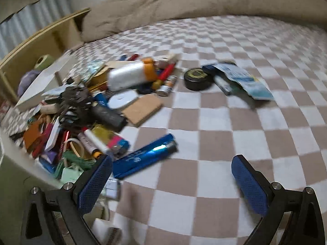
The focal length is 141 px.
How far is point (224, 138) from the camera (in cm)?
14.7
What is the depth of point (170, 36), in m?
0.450
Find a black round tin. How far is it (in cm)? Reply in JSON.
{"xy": [197, 78], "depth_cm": 21.3}
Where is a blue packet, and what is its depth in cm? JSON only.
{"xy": [247, 81], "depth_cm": 18.1}
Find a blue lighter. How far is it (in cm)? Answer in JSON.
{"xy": [144, 159], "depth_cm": 14.1}
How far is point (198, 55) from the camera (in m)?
0.302
